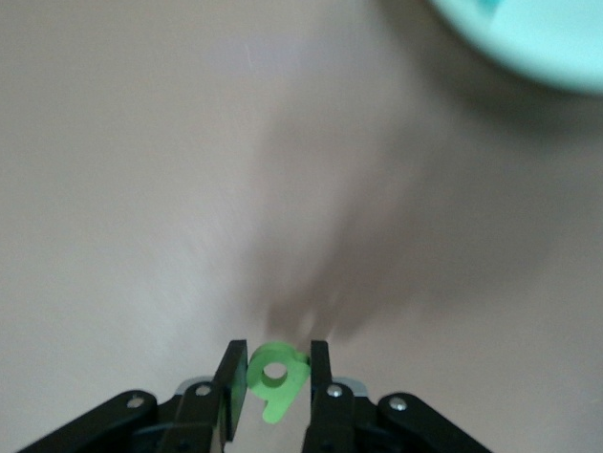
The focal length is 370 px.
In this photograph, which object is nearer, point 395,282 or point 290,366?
point 290,366

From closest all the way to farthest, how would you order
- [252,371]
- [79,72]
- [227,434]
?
[227,434] → [252,371] → [79,72]

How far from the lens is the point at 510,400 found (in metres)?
0.18

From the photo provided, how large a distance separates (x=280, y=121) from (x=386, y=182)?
0.187 feet

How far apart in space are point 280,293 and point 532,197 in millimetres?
127

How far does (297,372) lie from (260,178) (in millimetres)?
88

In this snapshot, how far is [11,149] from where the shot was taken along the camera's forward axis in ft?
0.60

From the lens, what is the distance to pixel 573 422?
18.1 cm

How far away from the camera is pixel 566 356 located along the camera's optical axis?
0.582ft

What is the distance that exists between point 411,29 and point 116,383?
227mm

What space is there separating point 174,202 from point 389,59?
12.0 centimetres

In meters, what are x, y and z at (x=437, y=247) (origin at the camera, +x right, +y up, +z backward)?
(0.065, -0.010, -0.175)

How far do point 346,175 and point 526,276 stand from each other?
99 mm

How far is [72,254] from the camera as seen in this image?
186 millimetres

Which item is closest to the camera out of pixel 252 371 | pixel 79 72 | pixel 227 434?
pixel 227 434

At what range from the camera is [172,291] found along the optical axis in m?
0.18

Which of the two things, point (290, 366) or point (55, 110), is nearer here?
point (290, 366)

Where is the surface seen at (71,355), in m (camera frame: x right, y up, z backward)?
(-0.121, -0.067, -0.192)

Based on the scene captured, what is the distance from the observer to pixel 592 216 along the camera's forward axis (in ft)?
0.55

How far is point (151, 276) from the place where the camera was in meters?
0.18

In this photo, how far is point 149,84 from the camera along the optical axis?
0.17 m

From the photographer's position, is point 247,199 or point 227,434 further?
point 247,199

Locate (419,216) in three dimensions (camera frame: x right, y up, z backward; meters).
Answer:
(0.055, 0.005, -0.174)
